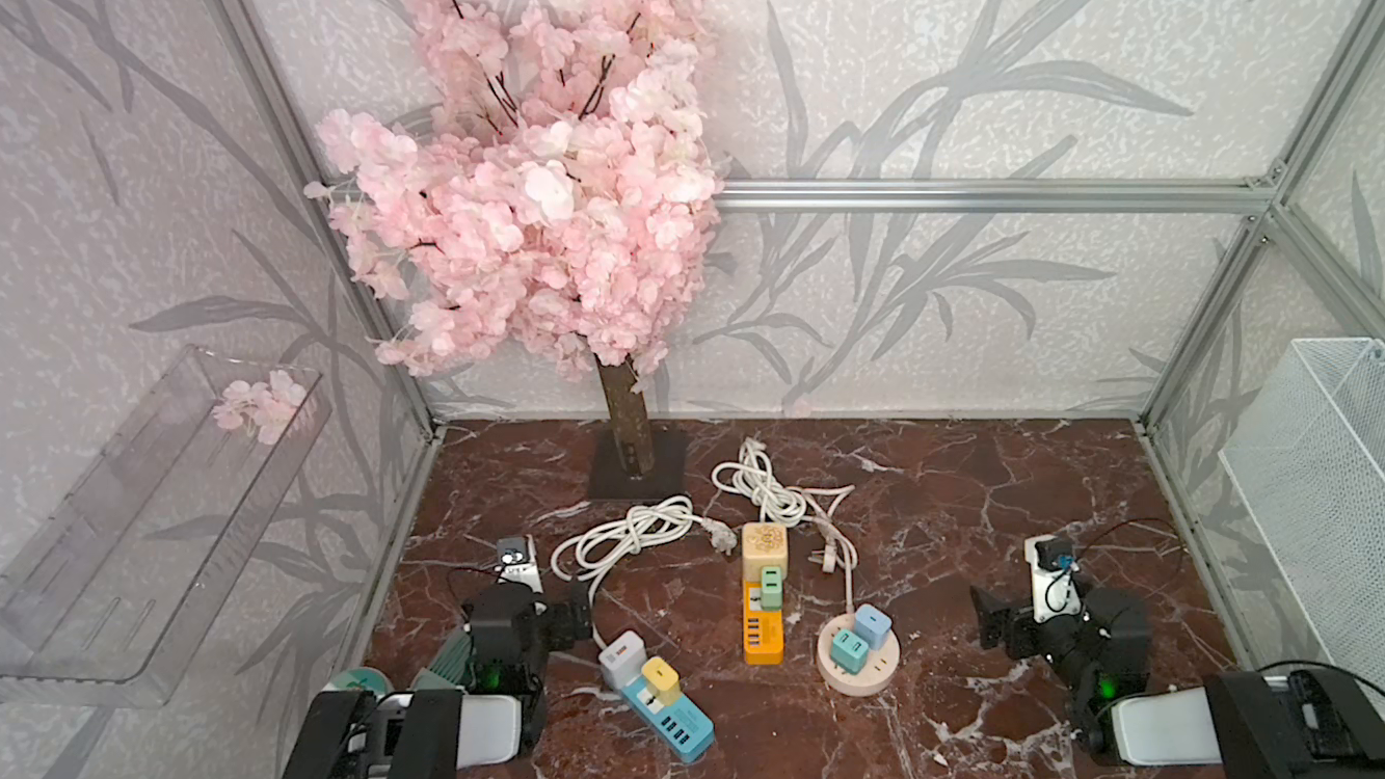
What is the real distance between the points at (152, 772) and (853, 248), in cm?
97.8
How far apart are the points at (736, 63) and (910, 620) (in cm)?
70.5
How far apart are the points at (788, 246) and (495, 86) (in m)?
0.413
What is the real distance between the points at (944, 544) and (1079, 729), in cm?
37.2
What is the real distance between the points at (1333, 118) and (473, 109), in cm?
97.7
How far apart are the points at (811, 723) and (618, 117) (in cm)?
67.9
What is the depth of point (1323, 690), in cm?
51.4
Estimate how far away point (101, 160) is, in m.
0.664
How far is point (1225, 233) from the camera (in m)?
1.027
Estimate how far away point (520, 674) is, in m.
0.738
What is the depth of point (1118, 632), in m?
0.720
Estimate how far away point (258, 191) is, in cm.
86.5
